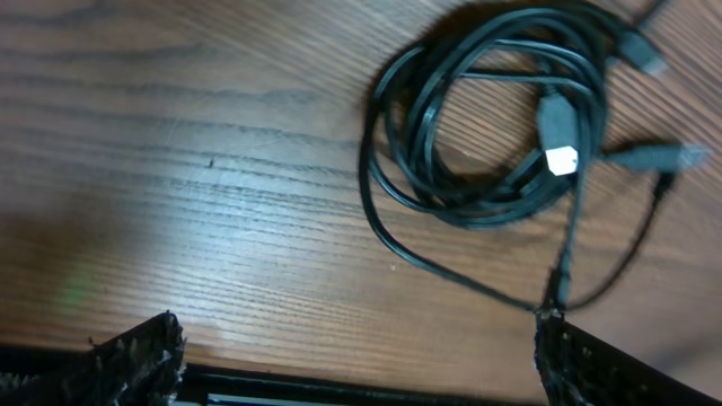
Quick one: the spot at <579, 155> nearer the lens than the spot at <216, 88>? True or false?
false

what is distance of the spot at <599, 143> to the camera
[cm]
The spot at <599, 143> lies at roughly 17.5 centimetres from the camera.

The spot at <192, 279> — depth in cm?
The distance between the lens and the spot at <192, 279> is 20.6 centimetres.

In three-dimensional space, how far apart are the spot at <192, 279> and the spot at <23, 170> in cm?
The vector from the spot at <192, 279> to the spot at <23, 170> has a length of 9.1 centimetres.

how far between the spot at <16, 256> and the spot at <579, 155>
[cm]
The estimated distance from the spot at <579, 155> to the spot at <16, 256> is 28.1 centimetres.

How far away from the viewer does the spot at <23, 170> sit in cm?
The photo places the spot at <23, 170> at a depth of 15.7 centimetres.

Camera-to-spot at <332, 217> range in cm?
Measured from the camera, the spot at <332, 217> is 19.8 centimetres away.

